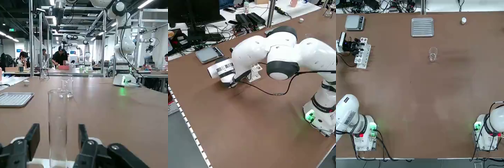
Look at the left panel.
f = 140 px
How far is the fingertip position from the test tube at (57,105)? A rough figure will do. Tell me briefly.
It's 40 mm.
